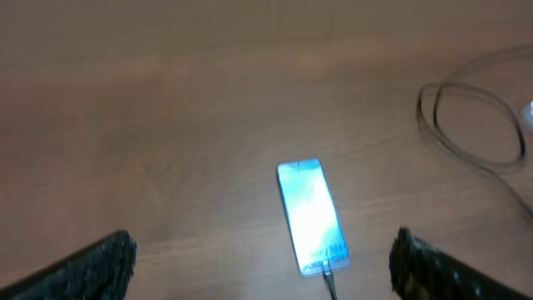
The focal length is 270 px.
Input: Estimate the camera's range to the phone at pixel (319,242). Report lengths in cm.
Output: Close to 39.4 cm.
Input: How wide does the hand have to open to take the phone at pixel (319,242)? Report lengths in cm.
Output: Around 7.5 cm, I'd say.
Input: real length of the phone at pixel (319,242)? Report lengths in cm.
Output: 17.1 cm or so.
